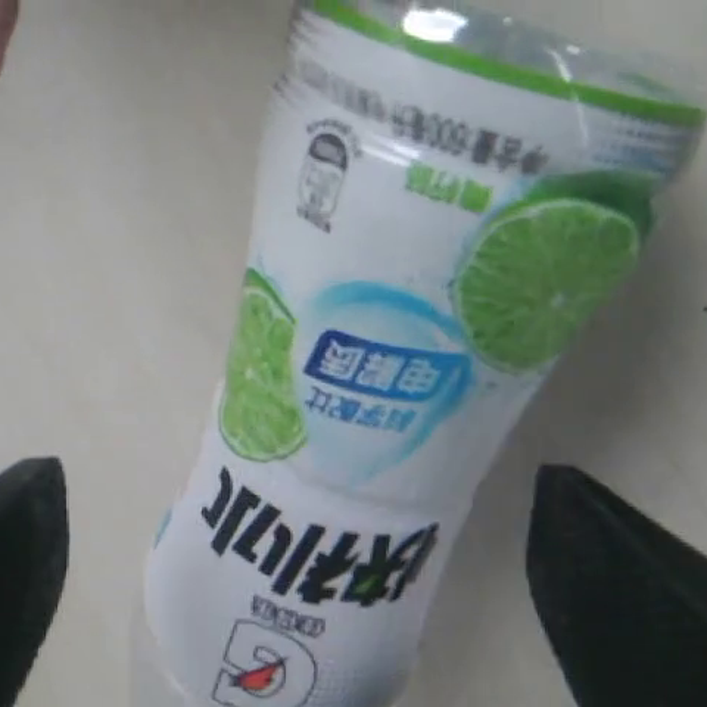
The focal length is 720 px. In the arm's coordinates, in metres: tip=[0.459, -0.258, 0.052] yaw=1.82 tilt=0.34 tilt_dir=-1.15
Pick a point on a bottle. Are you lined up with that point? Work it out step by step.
Bottle: pixel (391, 370)
Where the gripper would land: (329, 475)
Error right in the image ≈ 0.010 m
Error up in the image ≈ 0.022 m
Image right, in the arm's axes = (cos(yaw), sin(yaw)) = (cos(1.82), sin(1.82)) = (-0.247, 0.969)
Image up, in the arm's axes = (-sin(yaw), cos(yaw)) = (-0.969, -0.247)
Move = error right × image right + error up × image up = 0.010 × (-0.247, 0.969) + 0.022 × (-0.969, -0.247) = (-0.024, 0.004) m
Goal = tip + move = (0.459, -0.258) + (-0.024, 0.004) = (0.435, -0.254) m
Distance to move = √((-0.024)² + 0.004²) = 0.024 m
Lined up (within 0.02 m)? 0.024 ≥ 0.02, so no
